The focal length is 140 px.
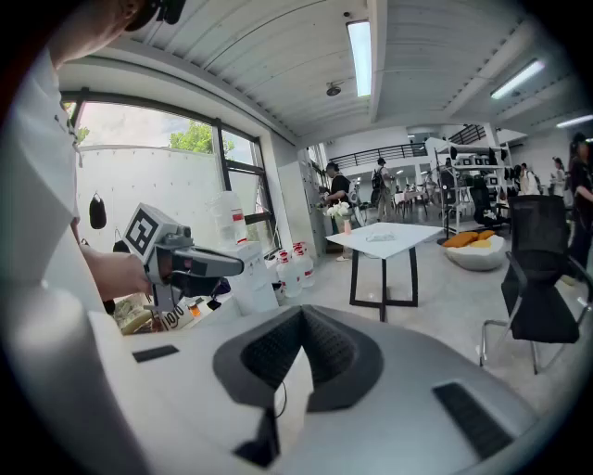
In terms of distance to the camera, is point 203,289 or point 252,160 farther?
point 252,160

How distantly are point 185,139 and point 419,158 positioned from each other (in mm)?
7530

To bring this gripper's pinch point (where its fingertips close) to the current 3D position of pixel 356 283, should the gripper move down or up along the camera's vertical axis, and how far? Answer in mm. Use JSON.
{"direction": "down", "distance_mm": 428}

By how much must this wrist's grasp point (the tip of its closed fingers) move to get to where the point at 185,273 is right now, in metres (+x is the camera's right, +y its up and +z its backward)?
(-0.173, -0.008, -0.070)

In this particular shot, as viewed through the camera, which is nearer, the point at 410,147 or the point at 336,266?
the point at 336,266

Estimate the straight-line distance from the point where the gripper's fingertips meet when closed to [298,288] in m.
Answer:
1.791

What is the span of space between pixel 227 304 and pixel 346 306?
1202 mm

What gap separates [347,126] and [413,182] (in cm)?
450.6

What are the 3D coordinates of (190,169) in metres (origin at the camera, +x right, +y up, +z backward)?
(-1.263, 0.741, -1.258)

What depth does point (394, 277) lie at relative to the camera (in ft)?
5.180

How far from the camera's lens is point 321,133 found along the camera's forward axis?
2.976m

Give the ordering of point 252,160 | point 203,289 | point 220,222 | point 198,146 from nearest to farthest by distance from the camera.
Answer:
1. point 203,289
2. point 220,222
3. point 198,146
4. point 252,160

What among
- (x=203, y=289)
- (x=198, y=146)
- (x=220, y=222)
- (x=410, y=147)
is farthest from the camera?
(x=410, y=147)

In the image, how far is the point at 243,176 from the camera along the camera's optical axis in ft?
6.740

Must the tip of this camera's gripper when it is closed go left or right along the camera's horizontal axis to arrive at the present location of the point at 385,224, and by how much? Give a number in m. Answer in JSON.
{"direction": "right", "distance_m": 0.878}

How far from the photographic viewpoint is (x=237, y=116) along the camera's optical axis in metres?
1.560

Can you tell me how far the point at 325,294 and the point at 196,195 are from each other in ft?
6.320

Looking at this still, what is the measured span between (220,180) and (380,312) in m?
2.381

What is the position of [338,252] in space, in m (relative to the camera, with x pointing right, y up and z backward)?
(0.770, -0.380, -2.787)

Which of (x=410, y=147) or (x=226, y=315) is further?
(x=410, y=147)

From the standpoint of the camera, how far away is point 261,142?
7.656ft

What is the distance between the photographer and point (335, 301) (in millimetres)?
1452

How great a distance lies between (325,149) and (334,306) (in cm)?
746.5

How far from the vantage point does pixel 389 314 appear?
1058mm

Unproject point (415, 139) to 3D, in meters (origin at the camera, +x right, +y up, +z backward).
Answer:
(4.964, 4.107, -4.307)

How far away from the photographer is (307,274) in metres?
1.843

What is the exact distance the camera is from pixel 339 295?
1.548 metres
